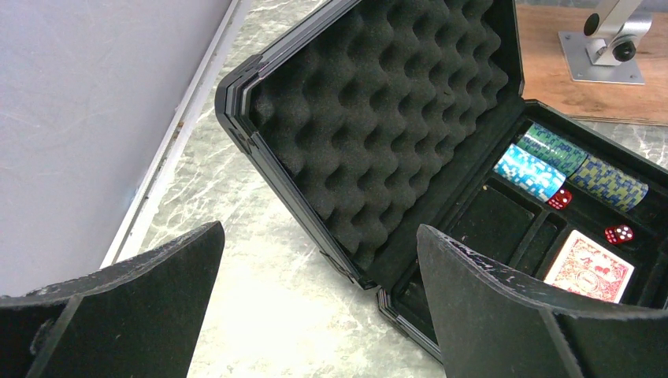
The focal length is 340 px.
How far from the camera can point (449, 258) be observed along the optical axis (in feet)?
0.358

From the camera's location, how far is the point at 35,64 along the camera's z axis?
0.302 metres

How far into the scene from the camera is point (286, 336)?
0.345m

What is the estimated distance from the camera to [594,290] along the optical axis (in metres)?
0.337

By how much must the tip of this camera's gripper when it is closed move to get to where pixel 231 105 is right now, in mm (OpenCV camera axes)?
(-53, -68, 49)

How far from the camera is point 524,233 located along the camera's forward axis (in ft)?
1.252

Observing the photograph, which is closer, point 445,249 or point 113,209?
point 445,249

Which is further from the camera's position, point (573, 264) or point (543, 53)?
point (543, 53)

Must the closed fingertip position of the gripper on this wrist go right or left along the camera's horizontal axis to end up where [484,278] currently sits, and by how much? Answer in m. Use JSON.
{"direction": "right", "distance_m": 0.045}

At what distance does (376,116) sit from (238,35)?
1.186ft

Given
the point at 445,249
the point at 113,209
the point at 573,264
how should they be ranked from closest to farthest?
the point at 445,249 → the point at 573,264 → the point at 113,209

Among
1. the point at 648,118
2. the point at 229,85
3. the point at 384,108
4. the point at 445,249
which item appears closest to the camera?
the point at 445,249

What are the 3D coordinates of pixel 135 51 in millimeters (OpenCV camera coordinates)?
(-245, -173, 418)

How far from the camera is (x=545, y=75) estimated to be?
48.4 cm

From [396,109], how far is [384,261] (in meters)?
0.139

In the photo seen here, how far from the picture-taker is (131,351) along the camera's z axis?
0.268 ft

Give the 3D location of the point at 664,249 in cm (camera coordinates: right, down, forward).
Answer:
(33.7, 5.9, 34.2)

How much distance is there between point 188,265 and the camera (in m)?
0.113

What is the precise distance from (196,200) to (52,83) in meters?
0.178

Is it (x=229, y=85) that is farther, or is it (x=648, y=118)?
(x=648, y=118)

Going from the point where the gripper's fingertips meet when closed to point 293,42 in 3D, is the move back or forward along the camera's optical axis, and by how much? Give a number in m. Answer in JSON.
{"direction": "forward", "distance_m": 0.065}

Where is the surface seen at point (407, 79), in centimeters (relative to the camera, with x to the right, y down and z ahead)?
(6.7, -10.0, 30.3)

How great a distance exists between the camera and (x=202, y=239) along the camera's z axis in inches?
4.93

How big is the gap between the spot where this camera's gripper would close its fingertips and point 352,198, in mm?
145

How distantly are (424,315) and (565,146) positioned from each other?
0.834ft

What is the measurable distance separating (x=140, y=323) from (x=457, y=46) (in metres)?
0.360

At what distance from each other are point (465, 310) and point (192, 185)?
1.280 feet
